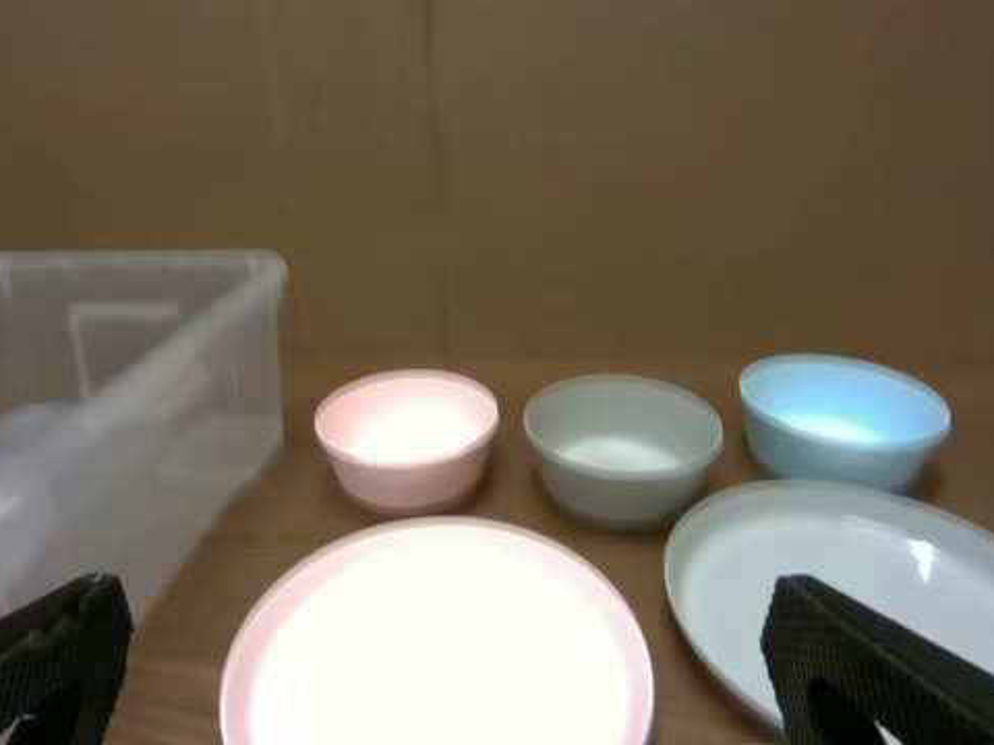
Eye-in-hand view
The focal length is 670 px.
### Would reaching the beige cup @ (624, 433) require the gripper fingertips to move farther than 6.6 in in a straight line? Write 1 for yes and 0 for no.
1

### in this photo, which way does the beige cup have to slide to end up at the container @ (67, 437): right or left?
Left

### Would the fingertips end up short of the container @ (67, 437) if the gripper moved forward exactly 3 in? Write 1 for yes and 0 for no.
1

